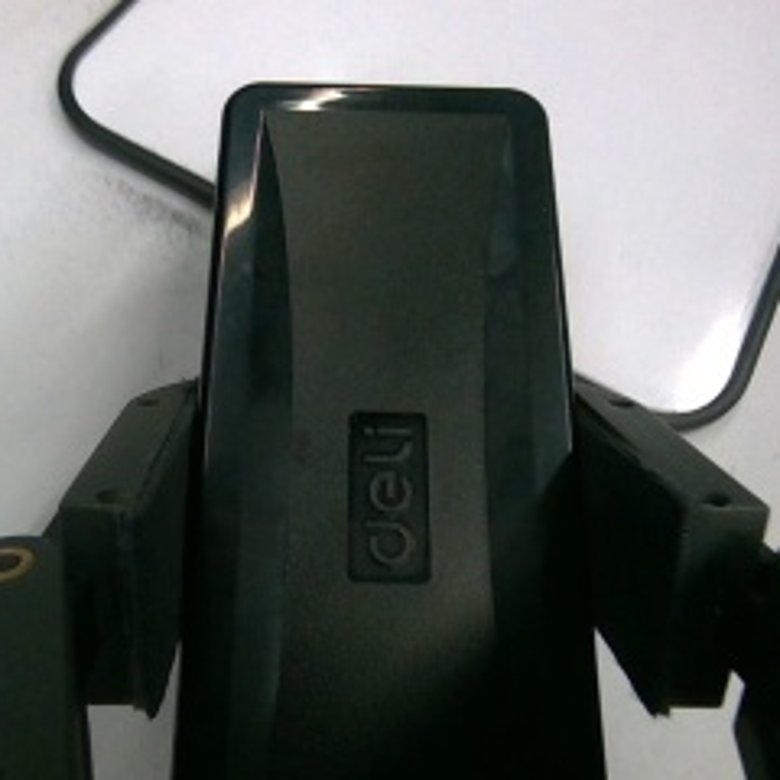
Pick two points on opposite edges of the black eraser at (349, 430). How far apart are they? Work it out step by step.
Actual size ≈ 4.3 cm
Endpoints: (206, 430), (570, 430)
Size in the image = 570 − 206 = 364 px
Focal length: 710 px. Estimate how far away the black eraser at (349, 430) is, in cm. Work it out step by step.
Distance = focal length × actual size ÷ size in the image = 710 × 4.3 ÷ 364 = 8.4 cm
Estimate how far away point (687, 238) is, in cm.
15.2
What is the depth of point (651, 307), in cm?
14.6
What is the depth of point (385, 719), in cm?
7.2
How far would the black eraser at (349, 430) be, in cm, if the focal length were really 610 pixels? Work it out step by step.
Distance = focal length × actual size ÷ size in the image = 610 × 4.3 ÷ 364 = 7.2 cm
